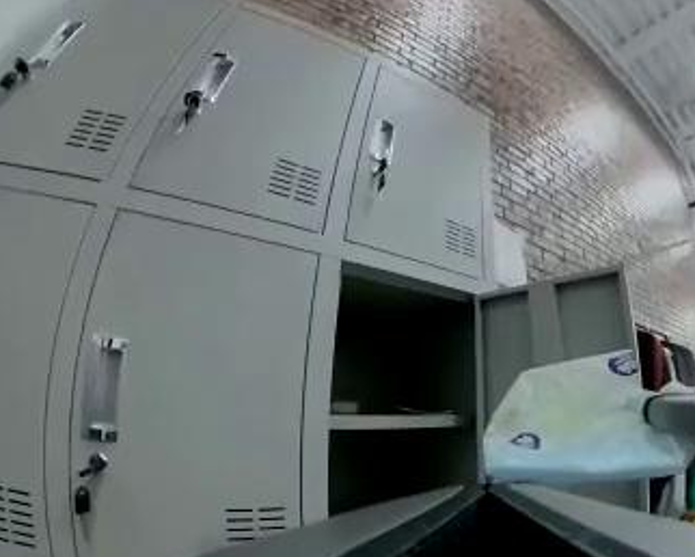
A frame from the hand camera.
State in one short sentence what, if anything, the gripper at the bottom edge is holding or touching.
The gripper's jaws don't appear to be holding anything.

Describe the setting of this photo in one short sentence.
It is an indoor space with a bank of grey lockers beside a brick wall.

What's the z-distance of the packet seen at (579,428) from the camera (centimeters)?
16.4

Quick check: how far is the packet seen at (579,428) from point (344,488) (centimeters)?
64.7

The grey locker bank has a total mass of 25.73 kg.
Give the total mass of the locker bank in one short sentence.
The locker bank has a total mass of 25.73 kg.

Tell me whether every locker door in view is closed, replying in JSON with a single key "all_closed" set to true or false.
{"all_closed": false}

